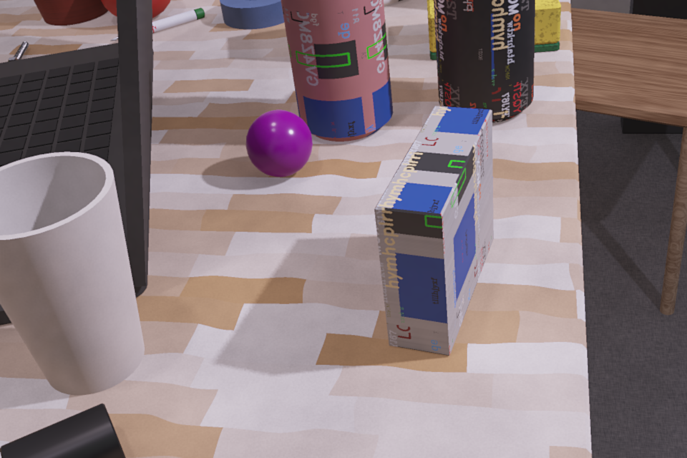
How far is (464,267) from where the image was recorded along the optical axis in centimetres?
38.0

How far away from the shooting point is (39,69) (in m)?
0.669

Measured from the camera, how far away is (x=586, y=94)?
157.4cm

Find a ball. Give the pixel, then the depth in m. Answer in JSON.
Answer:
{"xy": [279, 143], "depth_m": 0.488}

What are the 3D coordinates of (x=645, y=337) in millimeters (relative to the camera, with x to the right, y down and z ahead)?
(599, 215, 1689)

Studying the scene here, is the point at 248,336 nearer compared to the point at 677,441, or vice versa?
the point at 248,336

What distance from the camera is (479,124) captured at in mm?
385

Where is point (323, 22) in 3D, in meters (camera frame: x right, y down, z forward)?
(-0.012, -0.119, 0.491)

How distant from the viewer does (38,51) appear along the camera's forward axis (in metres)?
0.734

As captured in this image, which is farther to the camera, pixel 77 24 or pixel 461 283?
pixel 77 24

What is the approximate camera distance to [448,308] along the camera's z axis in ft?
1.176

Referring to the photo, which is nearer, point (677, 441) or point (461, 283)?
point (461, 283)

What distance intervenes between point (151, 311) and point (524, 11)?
27.5cm

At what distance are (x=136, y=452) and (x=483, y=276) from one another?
181 mm

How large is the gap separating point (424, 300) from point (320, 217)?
13.0 cm

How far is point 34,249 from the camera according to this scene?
322 mm

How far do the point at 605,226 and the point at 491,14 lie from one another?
5.268 feet

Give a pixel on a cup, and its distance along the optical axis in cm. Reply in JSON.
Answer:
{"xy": [69, 271], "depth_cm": 33.5}

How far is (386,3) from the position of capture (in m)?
0.726
